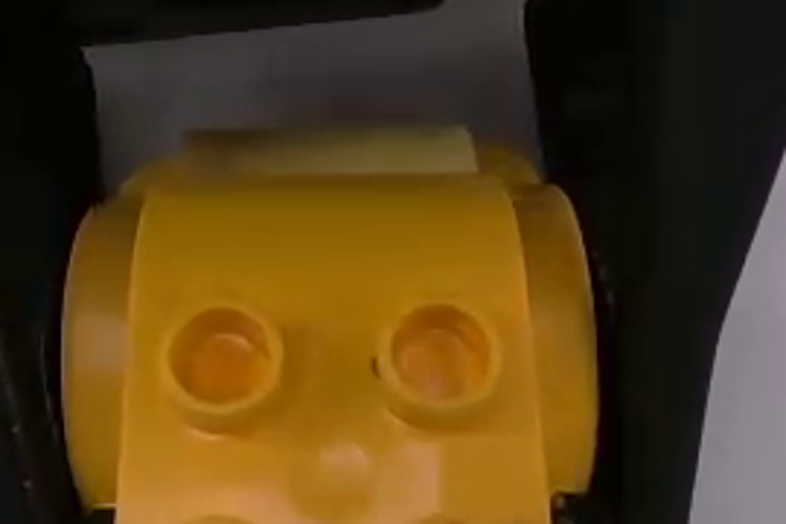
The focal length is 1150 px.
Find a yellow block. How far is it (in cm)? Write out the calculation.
Position in the image: (336, 411)
Edge pixels: (82, 484), (580, 484)
Size in the image = 580 - 82 = 498 px
True size: about 4.1 cm
Depth = focal length * true size / size in the image = 1150 * 4.1 / 498 = 9.5 cm
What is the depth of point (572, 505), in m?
0.089
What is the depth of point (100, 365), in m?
0.095
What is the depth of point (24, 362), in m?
0.101
